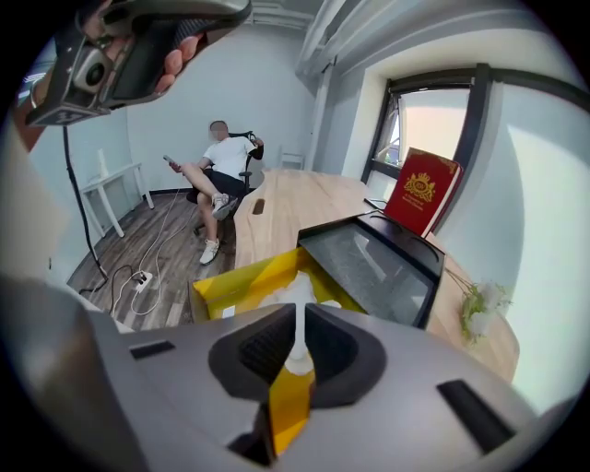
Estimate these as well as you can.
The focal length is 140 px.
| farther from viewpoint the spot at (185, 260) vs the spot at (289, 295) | spot at (185, 260) |
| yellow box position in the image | (230, 285) |
